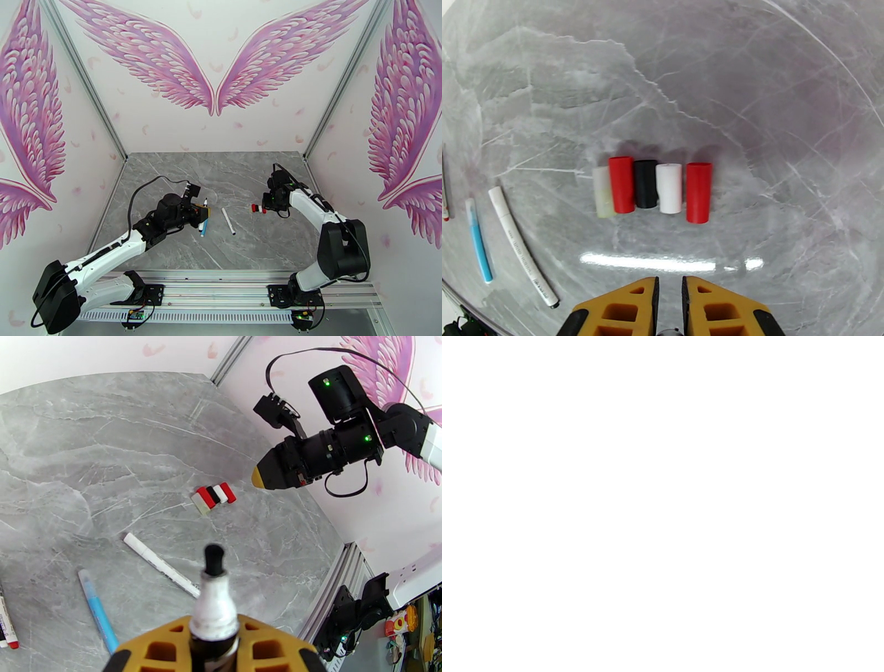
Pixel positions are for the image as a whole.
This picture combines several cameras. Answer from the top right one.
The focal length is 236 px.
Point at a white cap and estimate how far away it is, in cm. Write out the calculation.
Position in the image: (669, 188)
Opposite edges: (668, 163), (668, 213)
Size in pixels = 213 - 163 = 50 px
True size ≈ 3.3 cm
Distance from the camera = focal length · true size / size in pixels = 236 · 3.3 / 50 = 15.6 cm
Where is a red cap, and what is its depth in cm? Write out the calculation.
Position in the image: (621, 184)
Opposite edges: (621, 156), (622, 213)
Size in pixels = √((622 - 621)² + (213 - 156)²) = 57 px
True size ≈ 3.9 cm
Distance from the camera = focal length · true size / size in pixels = 236 · 3.9 / 57 = 16.1 cm
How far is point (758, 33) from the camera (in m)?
0.135
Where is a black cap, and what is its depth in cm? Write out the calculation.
Position in the image: (646, 184)
Opposite edges: (645, 159), (646, 208)
Size in pixels = √((646 - 645)² + (208 - 159)²) = 49 px
True size ≈ 3.3 cm
Distance from the camera = focal length · true size / size in pixels = 236 · 3.3 / 49 = 15.9 cm
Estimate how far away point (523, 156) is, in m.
0.186
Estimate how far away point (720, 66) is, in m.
0.145
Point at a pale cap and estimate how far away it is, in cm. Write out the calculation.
Position in the image: (603, 192)
Opposite edges: (598, 167), (607, 217)
Size in pixels = √((607 - 598)² + (217 - 167)²) = 51 px
True size ≈ 3.7 cm
Distance from the camera = focal length · true size / size in pixels = 236 · 3.7 / 51 = 17.1 cm
